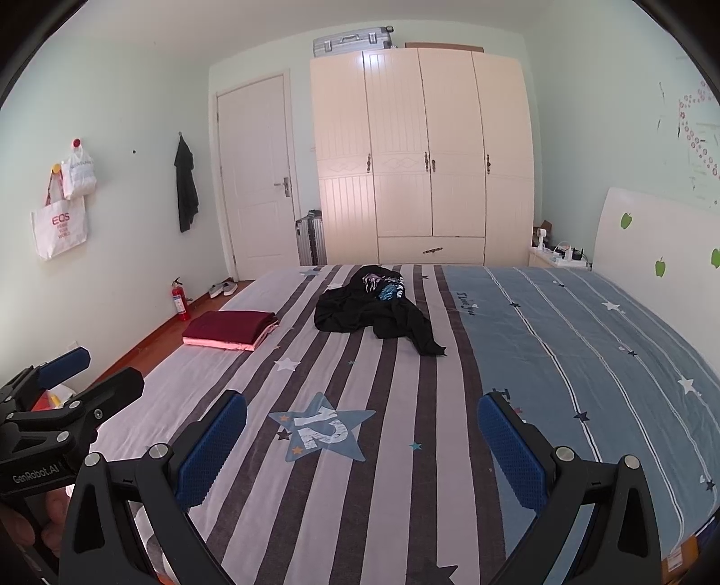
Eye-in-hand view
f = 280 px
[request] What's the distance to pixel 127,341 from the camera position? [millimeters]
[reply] Approx. 1541 millimeters
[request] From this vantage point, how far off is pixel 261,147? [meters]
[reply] Approx. 2.112 meters
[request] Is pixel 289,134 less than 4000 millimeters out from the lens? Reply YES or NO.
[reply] YES
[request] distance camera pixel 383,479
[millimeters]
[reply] Approx. 382 millimeters
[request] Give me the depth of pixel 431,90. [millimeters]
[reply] Approx. 1378 millimeters
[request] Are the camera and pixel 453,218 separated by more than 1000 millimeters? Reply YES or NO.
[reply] YES
